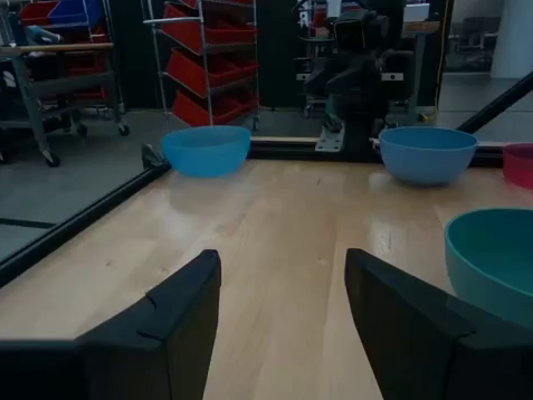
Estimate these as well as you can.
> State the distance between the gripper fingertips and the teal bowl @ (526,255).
That's about 34.0cm.
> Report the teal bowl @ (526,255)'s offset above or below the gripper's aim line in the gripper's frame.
Shift 10.7cm down.
